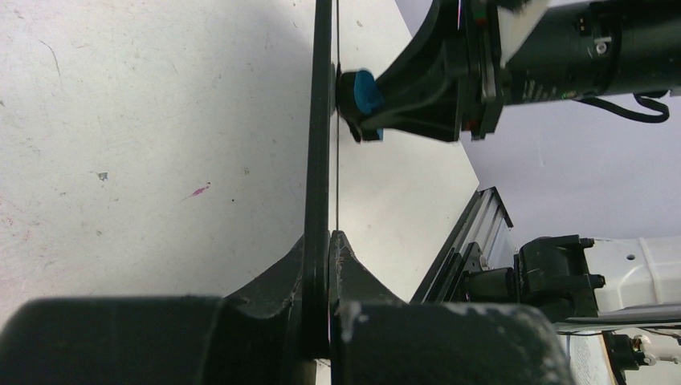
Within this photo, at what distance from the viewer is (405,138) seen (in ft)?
1.56

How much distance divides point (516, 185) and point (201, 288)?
628mm

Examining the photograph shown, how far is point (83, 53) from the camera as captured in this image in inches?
7.79

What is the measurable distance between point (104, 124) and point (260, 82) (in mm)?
135

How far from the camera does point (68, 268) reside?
0.16m

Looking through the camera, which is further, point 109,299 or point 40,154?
point 40,154

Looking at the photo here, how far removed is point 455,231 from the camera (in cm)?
50.8

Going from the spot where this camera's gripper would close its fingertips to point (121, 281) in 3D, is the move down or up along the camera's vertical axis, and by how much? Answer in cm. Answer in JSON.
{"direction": "down", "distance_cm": 2.7}

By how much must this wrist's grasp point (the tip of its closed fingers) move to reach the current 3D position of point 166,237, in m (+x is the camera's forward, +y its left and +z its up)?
(0.053, 0.096, -0.007)

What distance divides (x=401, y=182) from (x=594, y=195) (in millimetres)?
411

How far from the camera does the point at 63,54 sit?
0.19 m

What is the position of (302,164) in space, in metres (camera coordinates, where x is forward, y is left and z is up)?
(0.307, 0.032, 0.029)

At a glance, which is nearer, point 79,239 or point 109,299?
point 109,299

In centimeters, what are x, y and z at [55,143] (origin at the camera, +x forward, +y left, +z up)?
(17.5, 14.4, 2.7)

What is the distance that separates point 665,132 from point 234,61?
24.72 inches

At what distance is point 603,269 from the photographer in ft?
1.14

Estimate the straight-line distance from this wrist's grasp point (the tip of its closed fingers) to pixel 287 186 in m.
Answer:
0.14

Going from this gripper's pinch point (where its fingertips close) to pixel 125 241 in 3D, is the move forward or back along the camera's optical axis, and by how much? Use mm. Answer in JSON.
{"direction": "forward", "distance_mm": 36}

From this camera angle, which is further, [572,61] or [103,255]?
[572,61]

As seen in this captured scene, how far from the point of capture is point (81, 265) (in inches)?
6.62

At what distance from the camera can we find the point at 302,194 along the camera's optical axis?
296 mm

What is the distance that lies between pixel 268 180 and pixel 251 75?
3.70 inches

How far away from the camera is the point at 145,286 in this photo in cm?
18.6

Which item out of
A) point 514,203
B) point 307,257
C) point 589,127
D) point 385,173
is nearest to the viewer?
point 307,257

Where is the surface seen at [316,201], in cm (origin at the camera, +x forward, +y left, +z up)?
(9.0, 0.6, -0.1)

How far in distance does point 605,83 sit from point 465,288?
1.012 ft

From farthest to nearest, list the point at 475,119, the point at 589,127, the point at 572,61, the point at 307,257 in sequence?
the point at 589,127 > the point at 475,119 > the point at 572,61 > the point at 307,257
